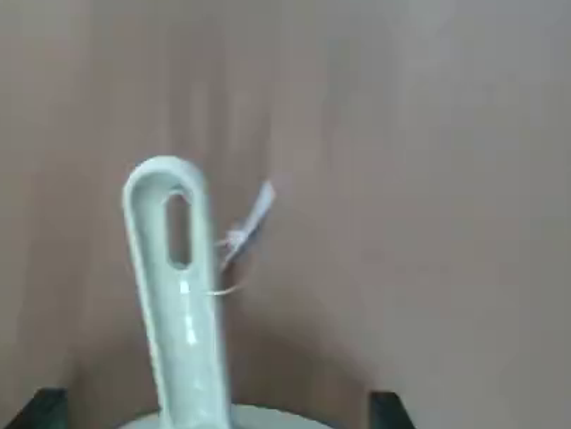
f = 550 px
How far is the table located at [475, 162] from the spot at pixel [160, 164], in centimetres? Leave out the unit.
15.4
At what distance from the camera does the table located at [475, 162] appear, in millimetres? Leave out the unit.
273
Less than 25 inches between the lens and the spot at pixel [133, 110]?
yes
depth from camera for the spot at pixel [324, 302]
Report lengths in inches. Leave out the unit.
11.3
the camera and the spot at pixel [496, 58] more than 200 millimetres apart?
yes
